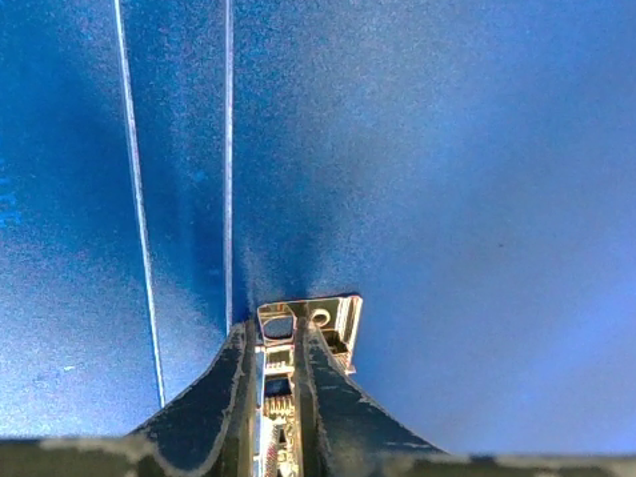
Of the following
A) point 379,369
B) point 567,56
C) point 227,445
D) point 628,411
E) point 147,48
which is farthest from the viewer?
point 628,411

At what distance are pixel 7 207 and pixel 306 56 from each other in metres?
0.061

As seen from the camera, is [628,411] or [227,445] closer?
[227,445]

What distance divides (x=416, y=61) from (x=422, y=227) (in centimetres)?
4.1

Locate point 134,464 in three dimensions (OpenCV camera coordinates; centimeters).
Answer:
(-1.1, 1.3, 3.2)

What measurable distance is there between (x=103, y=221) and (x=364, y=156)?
5.4 cm

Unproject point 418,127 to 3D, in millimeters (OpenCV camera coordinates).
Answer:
(20, -23, 121)

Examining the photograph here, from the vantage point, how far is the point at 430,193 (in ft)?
0.438

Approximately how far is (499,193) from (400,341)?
49 millimetres

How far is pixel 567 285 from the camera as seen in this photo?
0.169m

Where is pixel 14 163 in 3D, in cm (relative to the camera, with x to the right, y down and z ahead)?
(-5.3, -1.3, 9.8)

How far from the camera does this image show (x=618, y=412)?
0.227 metres

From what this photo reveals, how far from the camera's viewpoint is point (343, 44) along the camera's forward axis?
10.6 centimetres

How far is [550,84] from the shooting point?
125mm

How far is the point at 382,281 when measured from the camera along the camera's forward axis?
0.476 feet

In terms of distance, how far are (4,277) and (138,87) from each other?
0.156ft

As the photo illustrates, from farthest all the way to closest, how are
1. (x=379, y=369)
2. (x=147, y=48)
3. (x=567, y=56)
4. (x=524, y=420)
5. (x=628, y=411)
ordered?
(x=628, y=411) > (x=524, y=420) > (x=379, y=369) > (x=567, y=56) > (x=147, y=48)

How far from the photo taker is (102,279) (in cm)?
11.8

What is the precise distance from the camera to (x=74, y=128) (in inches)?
3.86

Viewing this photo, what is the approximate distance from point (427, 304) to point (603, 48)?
0.234 feet

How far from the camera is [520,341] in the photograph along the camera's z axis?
0.587ft

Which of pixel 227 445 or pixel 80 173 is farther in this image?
pixel 80 173

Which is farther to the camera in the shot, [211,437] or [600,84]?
[600,84]
